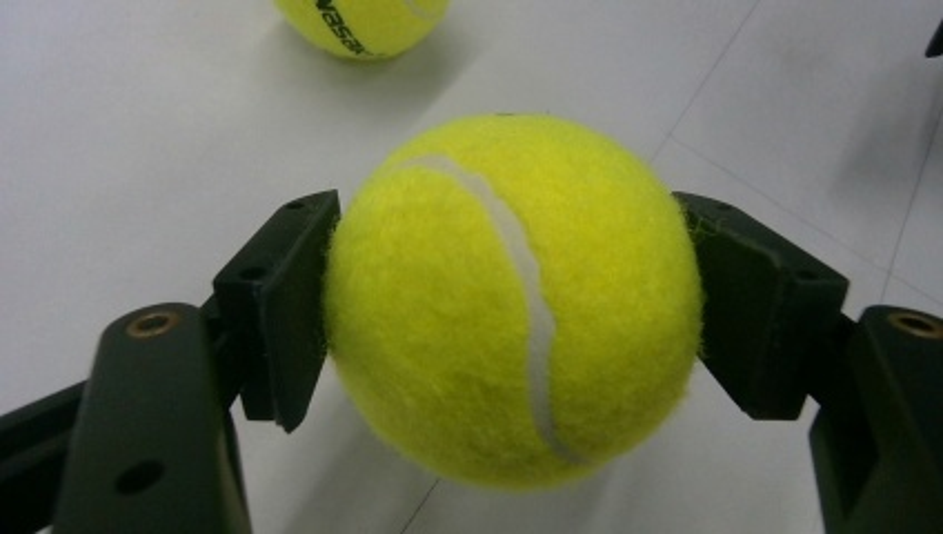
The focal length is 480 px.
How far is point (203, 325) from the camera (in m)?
0.073
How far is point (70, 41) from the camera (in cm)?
16.5
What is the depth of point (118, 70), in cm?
16.3
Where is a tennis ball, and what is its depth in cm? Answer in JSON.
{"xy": [512, 283], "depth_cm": 7.0}
